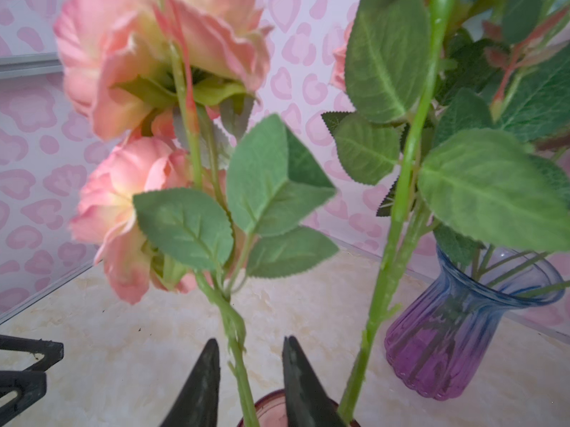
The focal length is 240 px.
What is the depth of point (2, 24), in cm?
41.0
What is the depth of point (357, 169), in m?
0.13
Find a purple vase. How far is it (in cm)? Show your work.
Pixel: (438, 338)
Endpoints: (395, 373), (511, 260)
Size in the image = sqrt((511 - 395)^2 + (373 - 260)^2) = 162 px
Actual size ≈ 21.2 cm
Depth = focal length * actual size / size in the image = 240 * 21.2 / 162 = 31.4 cm
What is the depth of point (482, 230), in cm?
7.9
